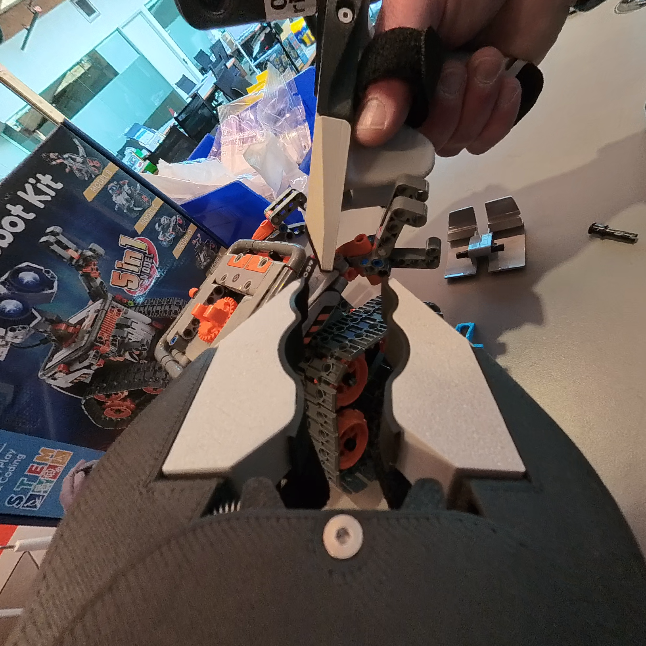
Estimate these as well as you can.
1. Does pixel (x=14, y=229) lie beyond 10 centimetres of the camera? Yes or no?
yes
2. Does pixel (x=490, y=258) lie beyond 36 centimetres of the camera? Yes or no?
no
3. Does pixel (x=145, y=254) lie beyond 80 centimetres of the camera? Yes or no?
no
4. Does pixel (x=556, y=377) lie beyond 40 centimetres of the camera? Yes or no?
no
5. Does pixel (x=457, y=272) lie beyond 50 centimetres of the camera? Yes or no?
no
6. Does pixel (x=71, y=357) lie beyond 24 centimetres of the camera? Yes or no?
yes
